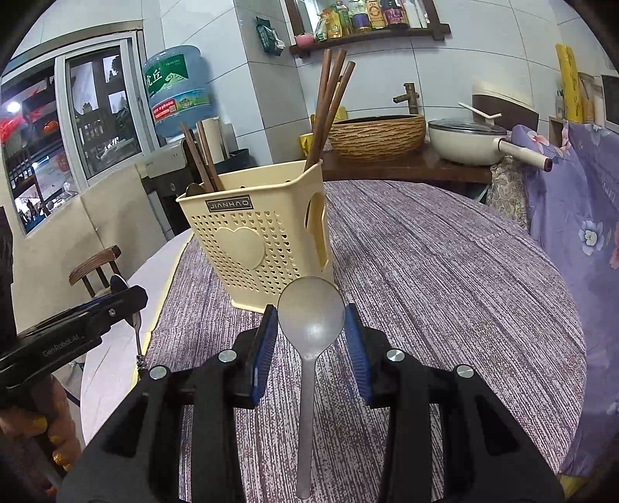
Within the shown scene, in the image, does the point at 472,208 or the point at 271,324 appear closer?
the point at 271,324

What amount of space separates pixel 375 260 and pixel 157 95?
943 millimetres

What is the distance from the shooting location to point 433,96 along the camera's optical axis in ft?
2.605

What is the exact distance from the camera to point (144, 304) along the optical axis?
0.148m

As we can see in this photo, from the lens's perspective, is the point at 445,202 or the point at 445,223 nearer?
the point at 445,223

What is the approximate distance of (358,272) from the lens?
0.298 m

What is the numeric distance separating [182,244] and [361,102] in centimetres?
98.7

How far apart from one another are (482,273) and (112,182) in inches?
46.01

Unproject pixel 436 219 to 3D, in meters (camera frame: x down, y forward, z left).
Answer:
(-0.051, 0.365, -0.216)

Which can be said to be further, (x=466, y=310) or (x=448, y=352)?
(x=466, y=310)

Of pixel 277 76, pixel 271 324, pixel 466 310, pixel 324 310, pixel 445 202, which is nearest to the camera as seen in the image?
pixel 271 324

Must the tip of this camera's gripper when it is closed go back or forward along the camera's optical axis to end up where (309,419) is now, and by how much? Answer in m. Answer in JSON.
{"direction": "back", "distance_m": 0.036}

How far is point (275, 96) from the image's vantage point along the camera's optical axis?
2.798ft

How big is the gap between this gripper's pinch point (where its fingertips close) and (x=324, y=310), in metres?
0.007

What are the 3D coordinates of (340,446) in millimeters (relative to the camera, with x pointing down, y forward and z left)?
(147, 132, -23)

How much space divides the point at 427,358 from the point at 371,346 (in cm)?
13.7

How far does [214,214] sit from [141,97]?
111.5cm

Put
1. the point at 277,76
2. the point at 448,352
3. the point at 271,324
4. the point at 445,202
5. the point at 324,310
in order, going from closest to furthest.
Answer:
1. the point at 271,324
2. the point at 324,310
3. the point at 448,352
4. the point at 445,202
5. the point at 277,76

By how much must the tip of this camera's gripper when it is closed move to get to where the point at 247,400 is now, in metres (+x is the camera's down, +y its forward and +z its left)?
(0.013, -0.065, 0.022)

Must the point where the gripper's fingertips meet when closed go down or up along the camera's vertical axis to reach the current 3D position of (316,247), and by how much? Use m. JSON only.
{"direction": "up", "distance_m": 0.038}

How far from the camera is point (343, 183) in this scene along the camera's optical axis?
1.969 ft

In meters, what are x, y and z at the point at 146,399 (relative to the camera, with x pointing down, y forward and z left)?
(0.050, 0.054, 0.055)

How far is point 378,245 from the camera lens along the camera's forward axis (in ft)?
1.117

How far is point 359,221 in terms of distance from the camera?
412mm

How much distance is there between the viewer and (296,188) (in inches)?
6.46

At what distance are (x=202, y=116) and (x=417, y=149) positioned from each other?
0.854 m

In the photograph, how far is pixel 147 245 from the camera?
0.888 m
